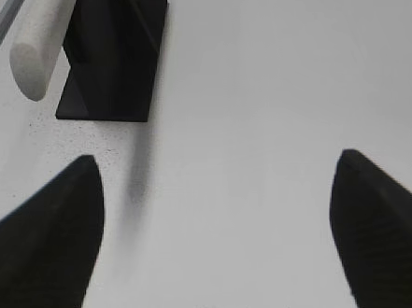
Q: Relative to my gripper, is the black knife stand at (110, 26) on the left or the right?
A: Left
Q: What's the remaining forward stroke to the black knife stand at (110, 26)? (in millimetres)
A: 263 millimetres
